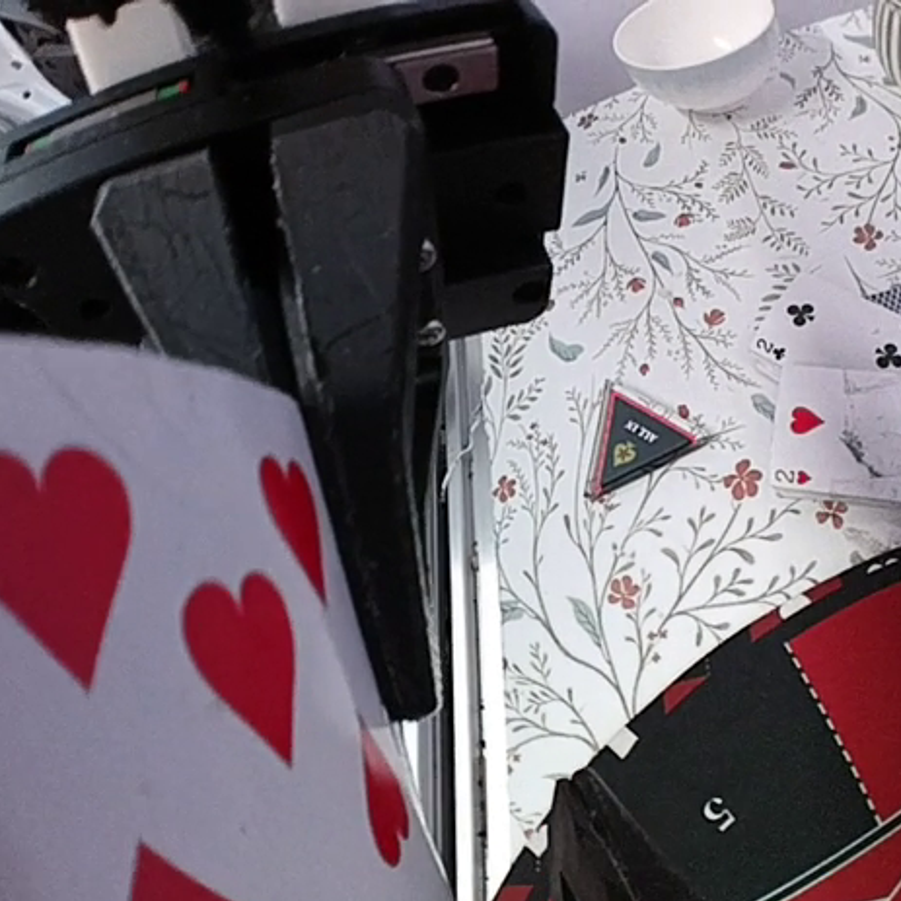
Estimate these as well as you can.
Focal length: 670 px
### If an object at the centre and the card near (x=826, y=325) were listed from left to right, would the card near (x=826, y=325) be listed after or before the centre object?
After.

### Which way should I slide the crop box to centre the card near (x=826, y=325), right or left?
Right.

